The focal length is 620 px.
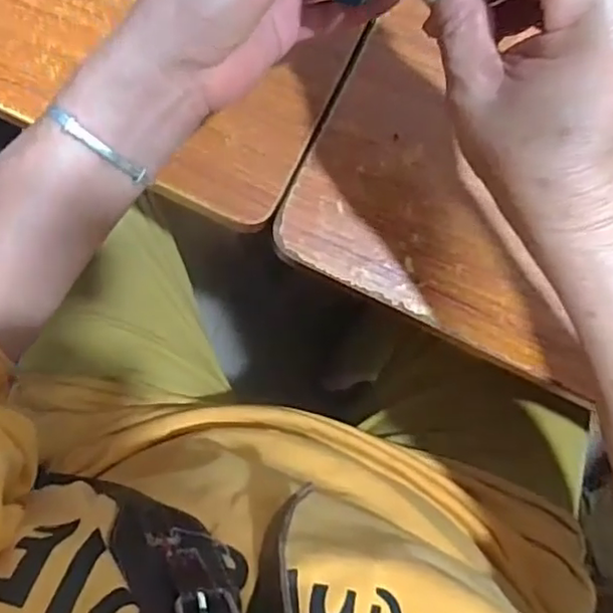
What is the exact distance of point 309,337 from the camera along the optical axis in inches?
34.53

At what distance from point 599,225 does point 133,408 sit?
0.31 meters

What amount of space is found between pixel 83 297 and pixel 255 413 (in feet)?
0.51

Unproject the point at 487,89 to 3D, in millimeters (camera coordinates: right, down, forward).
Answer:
(64, -82, 247)

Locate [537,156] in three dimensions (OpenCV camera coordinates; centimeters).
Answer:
(8.1, -5.7, 24.8)

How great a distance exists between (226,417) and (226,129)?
0.637ft

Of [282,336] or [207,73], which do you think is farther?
[282,336]

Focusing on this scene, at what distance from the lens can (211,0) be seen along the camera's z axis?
9.77 inches

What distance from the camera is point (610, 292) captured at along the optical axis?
0.876ft

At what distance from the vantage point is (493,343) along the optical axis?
389 millimetres

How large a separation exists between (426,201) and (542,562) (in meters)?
0.25

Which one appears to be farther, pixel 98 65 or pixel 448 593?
pixel 448 593

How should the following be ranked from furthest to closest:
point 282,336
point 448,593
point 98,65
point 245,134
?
point 282,336, point 245,134, point 448,593, point 98,65

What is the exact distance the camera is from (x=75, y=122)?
10.18 inches

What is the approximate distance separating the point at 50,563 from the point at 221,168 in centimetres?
24.0

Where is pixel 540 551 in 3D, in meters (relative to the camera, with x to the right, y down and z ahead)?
(0.144, 0.158, 0.456)

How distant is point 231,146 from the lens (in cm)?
37.4

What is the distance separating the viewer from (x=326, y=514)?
1.042 feet

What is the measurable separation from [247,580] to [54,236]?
0.17m

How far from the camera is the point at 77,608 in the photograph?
21.2 cm

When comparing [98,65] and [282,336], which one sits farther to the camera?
[282,336]

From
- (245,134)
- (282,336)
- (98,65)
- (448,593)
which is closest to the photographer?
(98,65)

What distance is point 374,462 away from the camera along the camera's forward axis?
1.463 ft
